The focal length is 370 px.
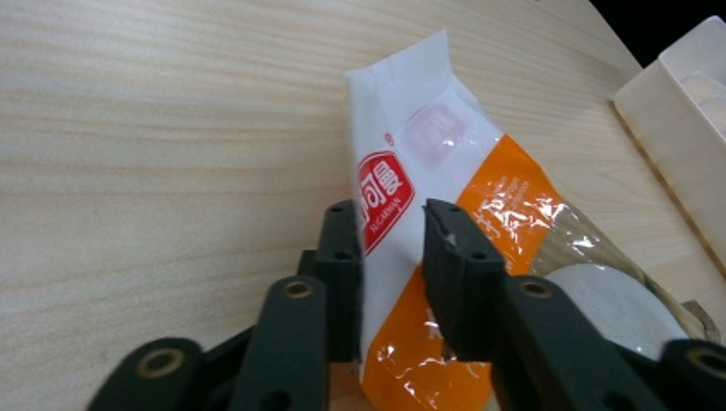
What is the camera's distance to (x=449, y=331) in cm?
8.0

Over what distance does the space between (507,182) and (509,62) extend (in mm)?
179

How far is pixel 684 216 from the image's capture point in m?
0.310

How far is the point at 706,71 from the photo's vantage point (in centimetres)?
33.8

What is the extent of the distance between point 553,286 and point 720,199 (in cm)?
32.3

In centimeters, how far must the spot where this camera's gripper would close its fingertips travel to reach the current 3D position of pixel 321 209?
3.1

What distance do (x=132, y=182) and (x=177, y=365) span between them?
66 mm

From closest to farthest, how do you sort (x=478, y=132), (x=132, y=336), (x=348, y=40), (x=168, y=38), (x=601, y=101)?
(x=132, y=336) < (x=168, y=38) < (x=478, y=132) < (x=348, y=40) < (x=601, y=101)

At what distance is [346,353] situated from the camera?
77 millimetres

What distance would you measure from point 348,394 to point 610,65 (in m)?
0.503

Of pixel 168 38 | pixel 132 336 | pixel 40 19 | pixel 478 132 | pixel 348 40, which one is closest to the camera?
pixel 132 336

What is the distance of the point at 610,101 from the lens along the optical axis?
36.2 cm

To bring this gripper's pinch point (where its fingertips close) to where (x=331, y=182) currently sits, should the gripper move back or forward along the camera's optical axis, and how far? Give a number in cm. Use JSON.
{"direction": "forward", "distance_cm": 2.7}

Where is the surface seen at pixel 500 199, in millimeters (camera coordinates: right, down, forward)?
(53, -2, 141)

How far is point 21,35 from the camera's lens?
10.4 cm

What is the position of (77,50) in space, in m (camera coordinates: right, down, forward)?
(-0.085, -0.046, 0.111)

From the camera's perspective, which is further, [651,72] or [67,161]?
[651,72]

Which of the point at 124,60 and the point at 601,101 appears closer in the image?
the point at 124,60

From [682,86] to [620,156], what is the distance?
0.077 meters

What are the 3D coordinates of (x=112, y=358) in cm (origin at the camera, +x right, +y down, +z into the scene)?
(-5.5, 3.4, 8.1)

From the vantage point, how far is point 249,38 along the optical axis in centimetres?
15.2

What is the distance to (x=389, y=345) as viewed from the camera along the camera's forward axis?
8.4 centimetres

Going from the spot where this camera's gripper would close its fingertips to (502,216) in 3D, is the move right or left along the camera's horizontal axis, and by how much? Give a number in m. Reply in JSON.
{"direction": "right", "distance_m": 0.041}

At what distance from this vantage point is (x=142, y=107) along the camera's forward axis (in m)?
0.113

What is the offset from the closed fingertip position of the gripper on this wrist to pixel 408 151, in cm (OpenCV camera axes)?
(0.6, -2.6, 2.2)

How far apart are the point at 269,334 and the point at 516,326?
0.133 feet

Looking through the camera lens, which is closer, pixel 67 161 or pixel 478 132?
pixel 67 161
